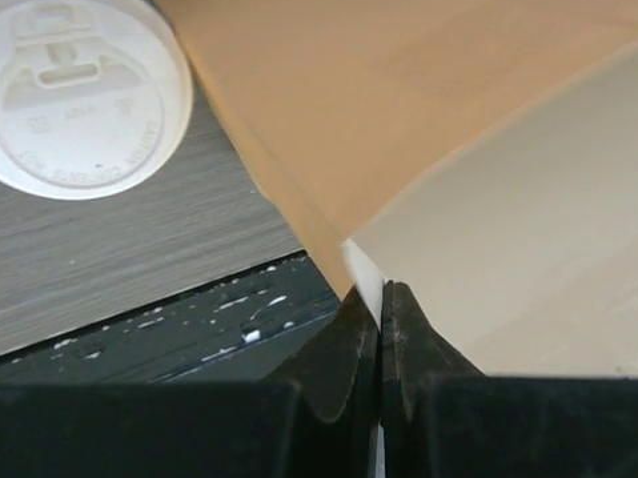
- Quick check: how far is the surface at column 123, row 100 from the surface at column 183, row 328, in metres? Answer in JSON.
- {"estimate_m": 0.218}
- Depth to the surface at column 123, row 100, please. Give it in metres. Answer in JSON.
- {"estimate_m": 0.235}
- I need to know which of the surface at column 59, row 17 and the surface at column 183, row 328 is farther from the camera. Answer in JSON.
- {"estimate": "surface at column 183, row 328"}
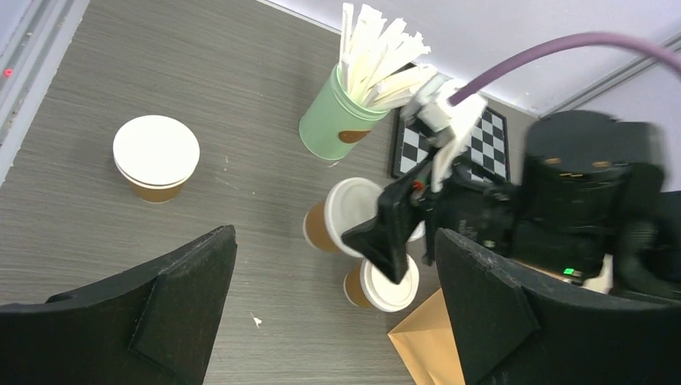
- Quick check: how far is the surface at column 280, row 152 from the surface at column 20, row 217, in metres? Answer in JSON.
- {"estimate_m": 0.345}
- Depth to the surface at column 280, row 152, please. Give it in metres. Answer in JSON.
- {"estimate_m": 0.588}
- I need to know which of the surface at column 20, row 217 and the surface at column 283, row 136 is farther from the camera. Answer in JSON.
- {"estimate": "surface at column 283, row 136"}
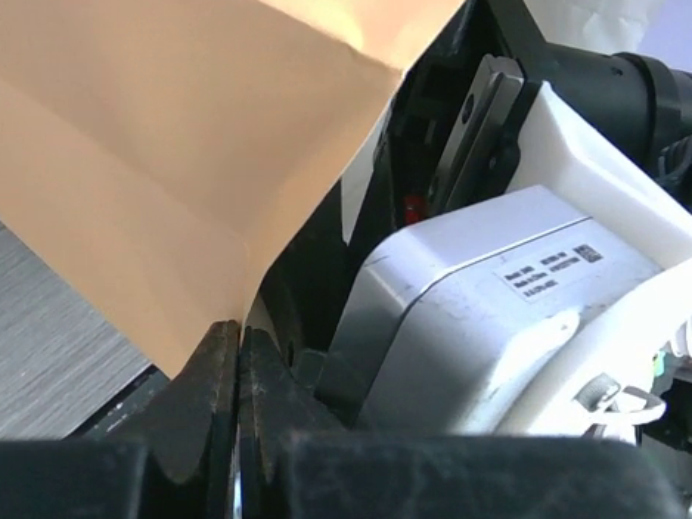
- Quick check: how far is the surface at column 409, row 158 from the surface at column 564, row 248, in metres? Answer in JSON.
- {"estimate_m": 0.073}
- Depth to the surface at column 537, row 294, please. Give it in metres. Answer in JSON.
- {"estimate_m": 0.103}
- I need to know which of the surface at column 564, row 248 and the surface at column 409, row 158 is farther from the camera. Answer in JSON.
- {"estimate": "surface at column 409, row 158"}
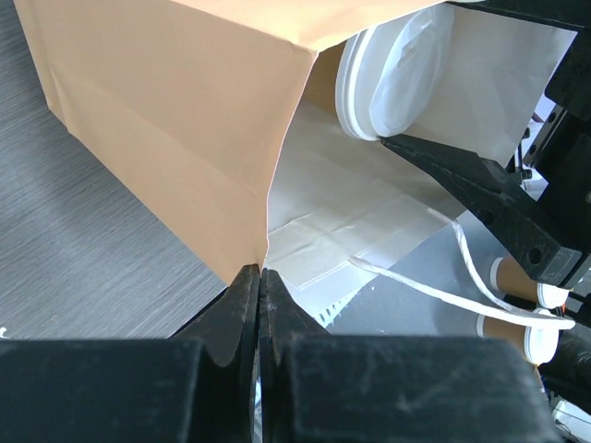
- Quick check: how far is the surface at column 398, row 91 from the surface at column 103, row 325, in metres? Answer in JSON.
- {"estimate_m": 0.296}
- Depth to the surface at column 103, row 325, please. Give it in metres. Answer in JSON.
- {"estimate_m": 0.333}
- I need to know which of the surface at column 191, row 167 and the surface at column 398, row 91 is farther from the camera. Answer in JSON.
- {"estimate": "surface at column 398, row 91"}
